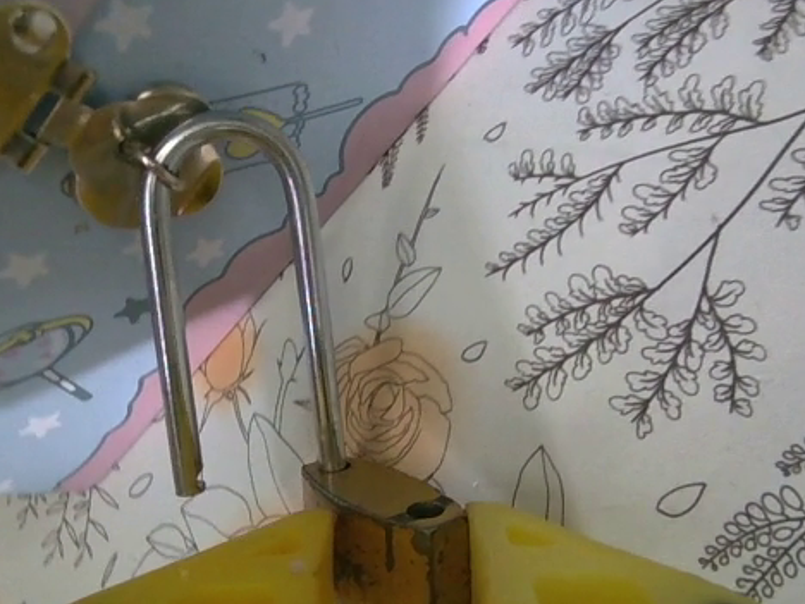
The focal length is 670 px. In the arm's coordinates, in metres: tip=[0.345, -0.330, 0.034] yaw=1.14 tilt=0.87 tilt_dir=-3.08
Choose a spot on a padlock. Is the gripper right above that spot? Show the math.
Padlock: at (394, 568)
Going straight down, the gripper lands at: (404, 540)
Error right in the image ≈ 0.003 m
Error up in the image ≈ -0.003 m
Image right, in the arm's axes = (cos(yaw), sin(yaw)) = (cos(1.14), sin(1.14)) = (0.418, 0.909)
Image up, in the arm's axes = (-sin(yaw), cos(yaw)) = (-0.909, 0.418)
Move = error right × image right + error up × image up = 0.003 × (0.418, 0.909) + (-0.003) × (-0.909, 0.418) = (0.004, 0.001) m
Target = tip + move = (0.345, -0.330) + (0.004, 0.001) = (0.349, -0.329) m
Distance to move = √(0.004² + 0.001²) = 0.004 m
Lined up (within 0.02 m)? 0.004 < 0.02, so yes
